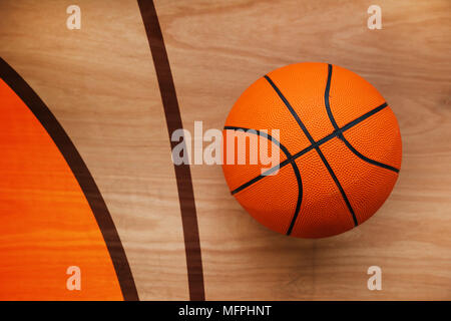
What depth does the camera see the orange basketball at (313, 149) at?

0.609 m.

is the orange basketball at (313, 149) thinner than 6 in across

no

